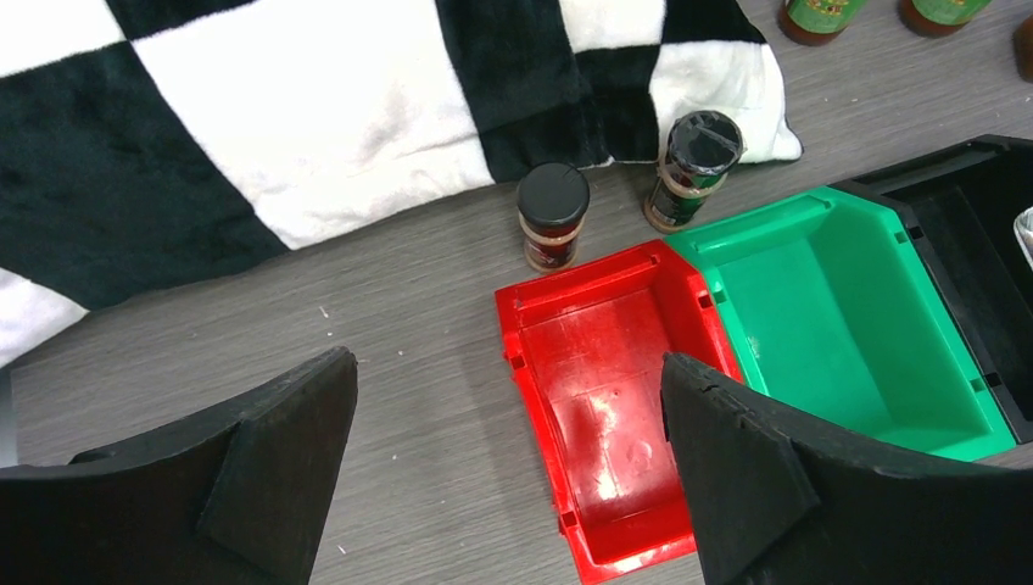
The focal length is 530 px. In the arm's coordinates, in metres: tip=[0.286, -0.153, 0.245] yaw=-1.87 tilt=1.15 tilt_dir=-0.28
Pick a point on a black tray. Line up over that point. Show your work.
Black tray: at (955, 191)
Going straight down, the gripper lands at: (522, 400)
Offset right in the image ~ 0.319 m
Offset up in the image ~ 0.155 m
Image right, in the arm's axes = (cos(yaw), sin(yaw)) = (cos(-1.87), sin(-1.87)) = (-0.295, -0.956)
Image up, in the arm's axes = (-sin(yaw), cos(yaw)) = (0.956, -0.295)
Move = offset right * image right + offset up * image up = 0.319 * (-0.295, -0.956) + 0.155 * (0.956, -0.295) = (0.054, -0.351) m
New position = tip + move = (0.286, -0.153) + (0.054, -0.351) = (0.340, -0.504) m
Length of the move = sqrt(0.054**2 + (-0.351)**2) = 0.355 m
Lined up before the move (within 0.02 m)? 0.355 >= 0.02, so no
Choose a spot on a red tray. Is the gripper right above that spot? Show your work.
Red tray: at (593, 319)
Going straight down, the gripper lands at: (522, 400)
Offset right in the image ~ 0.049 m
Offset up in the image ~ 0.062 m
Image right, in the arm's axes = (cos(yaw), sin(yaw)) = (cos(-1.87), sin(-1.87)) = (-0.295, -0.956)
Image up, in the arm's axes = (-sin(yaw), cos(yaw)) = (0.956, -0.295)
Move = offset right * image right + offset up * image up = 0.049 * (-0.295, -0.956) + 0.062 * (0.956, -0.295) = (0.045, -0.065) m
New position = tip + move = (0.286, -0.153) + (0.045, -0.065) = (0.331, -0.218) m
Length of the move = sqrt(0.045**2 + (-0.065)**2) = 0.079 m
Lined up (within 0.02 m)? 0.079 >= 0.02, so no
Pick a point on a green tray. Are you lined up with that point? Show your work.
Green tray: at (848, 346)
Going straight down, the gripper lands at: (522, 400)
Offset right in the image ~ 0.225 m
Offset up in the image ~ 0.041 m
Image right, in the arm's axes = (cos(yaw), sin(yaw)) = (cos(-1.87), sin(-1.87)) = (-0.295, -0.956)
Image up, in the arm's axes = (-sin(yaw), cos(yaw)) = (0.956, -0.295)
Move = offset right * image right + offset up * image up = 0.225 * (-0.295, -0.956) + 0.041 * (0.956, -0.295) = (-0.027, -0.227) m
New position = tip + move = (0.286, -0.153) + (-0.027, -0.227) = (0.259, -0.380) m
Length of the move = sqrt((-0.027)**2 + (-0.227)**2) = 0.229 m
Lined up (within 0.02 m)? 0.229 >= 0.02, so no
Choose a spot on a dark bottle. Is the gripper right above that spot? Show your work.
Dark bottle: at (704, 139)
Going straight down, the gripper lands at: (522, 400)
Offset right in the image ~ 0.103 m
Offset up in the image ~ 0.140 m
Image right, in the arm's axes = (cos(yaw), sin(yaw)) = (cos(-1.87), sin(-1.87)) = (-0.295, -0.956)
Image up, in the arm's axes = (-sin(yaw), cos(yaw)) = (0.956, -0.295)
Move = offset right * image right + offset up * image up = 0.103 * (-0.295, -0.956) + 0.140 * (0.956, -0.295) = (0.103, -0.140) m
New position = tip + move = (0.286, -0.153) + (0.103, -0.140) = (0.389, -0.293) m
Length of the move = sqrt(0.103**2 + (-0.140)**2) = 0.174 m
Lined up (within 0.02 m)? 0.174 >= 0.02, so no
